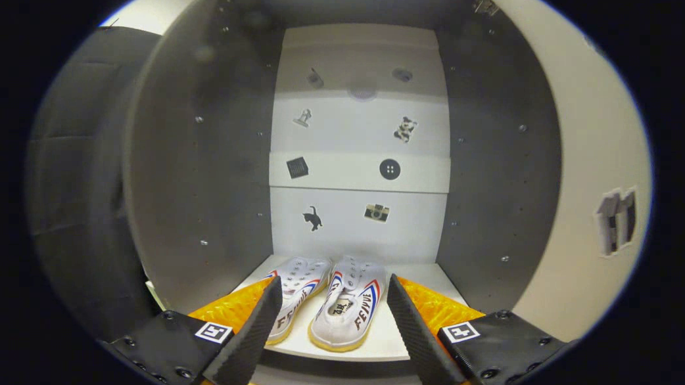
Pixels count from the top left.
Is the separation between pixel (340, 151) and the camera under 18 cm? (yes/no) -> No
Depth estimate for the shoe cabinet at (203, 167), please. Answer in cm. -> 21.3 cm
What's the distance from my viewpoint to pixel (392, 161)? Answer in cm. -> 36.7 cm
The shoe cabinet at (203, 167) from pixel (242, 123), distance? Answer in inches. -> 4.5 in
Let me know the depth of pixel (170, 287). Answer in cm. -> 14.4 cm
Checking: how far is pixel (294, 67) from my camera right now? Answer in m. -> 0.371 m
